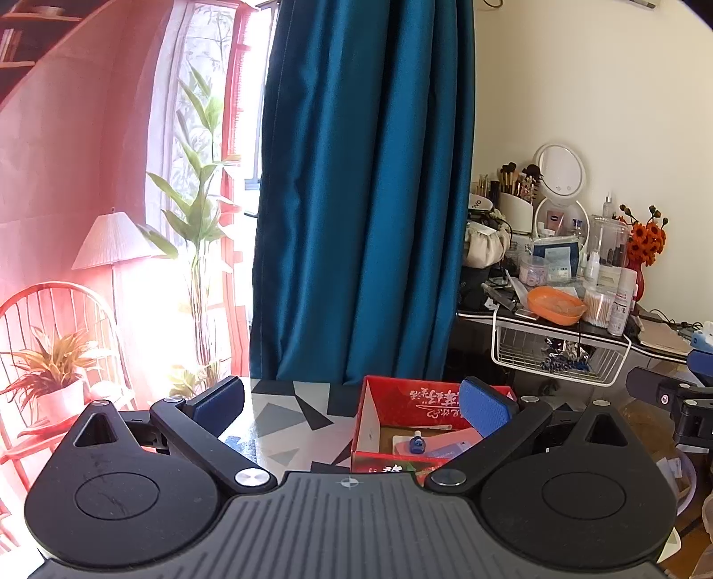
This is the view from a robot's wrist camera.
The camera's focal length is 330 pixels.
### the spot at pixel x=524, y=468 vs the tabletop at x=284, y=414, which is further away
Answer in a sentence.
I think the tabletop at x=284, y=414.

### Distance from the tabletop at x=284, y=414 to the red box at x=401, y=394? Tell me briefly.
Around 26.1 centimeters.

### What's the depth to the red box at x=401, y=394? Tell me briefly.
Roughly 64.3 centimeters.

